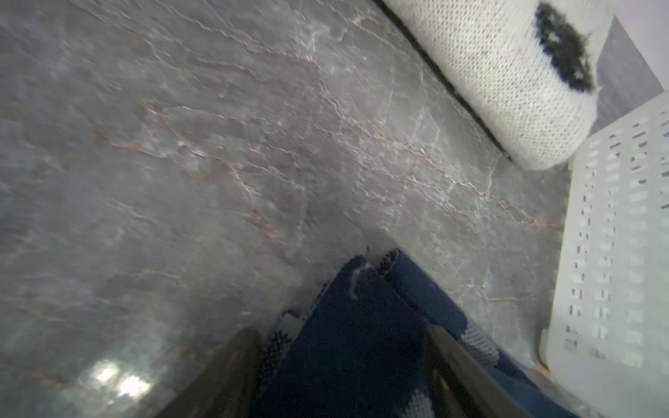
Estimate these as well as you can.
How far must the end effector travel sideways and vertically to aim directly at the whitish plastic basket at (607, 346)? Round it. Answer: 16 cm right, then 4 cm down
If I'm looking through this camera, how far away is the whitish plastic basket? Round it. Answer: Approximately 13 cm
